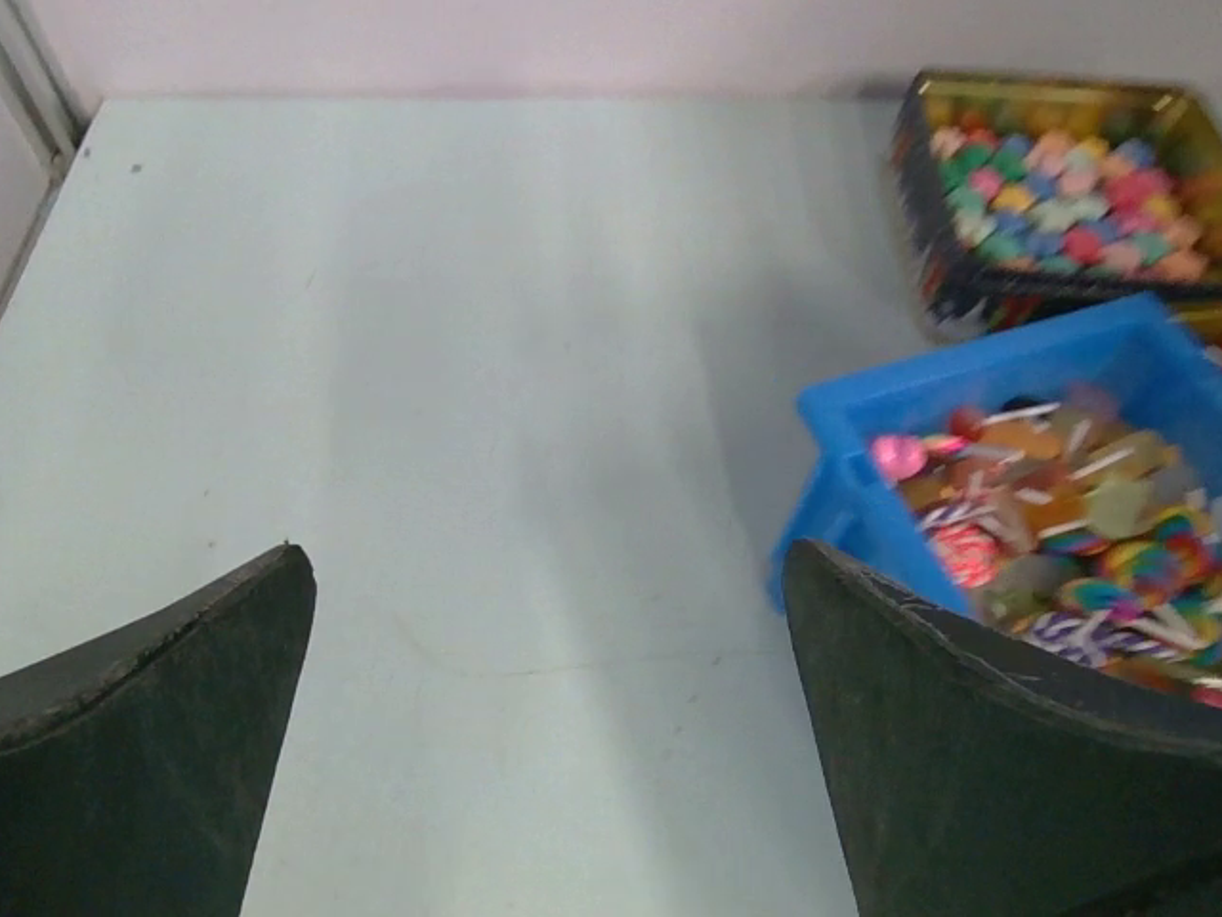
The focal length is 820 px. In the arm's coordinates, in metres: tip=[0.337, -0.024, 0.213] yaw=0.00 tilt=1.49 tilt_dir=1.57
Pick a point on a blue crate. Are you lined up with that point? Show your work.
Blue crate: at (1112, 344)
Spot straight below the gripper: (542, 806)
Gap right in the image ≈ 0.217 m
Gap up in the image ≈ 0.143 m
Image right, in the arm's axes = (cos(yaw), sin(yaw)) = (cos(0.00), sin(0.00)) = (1.000, 0.000)
Image up, in the arm's axes = (-sin(yaw), cos(yaw)) = (0.000, 1.000)
Move = gap right × image right + gap up × image up = 0.217 × (1.000, 0.000) + 0.143 × (0.000, 1.000) = (0.217, 0.143) m
Goal = tip + move = (0.337, -0.024) + (0.217, 0.143) = (0.554, 0.119) m
Distance to move = √(0.217² + 0.143²) = 0.260 m
Lined up (within 0.02 m)? 0.260 ≥ 0.02, so no
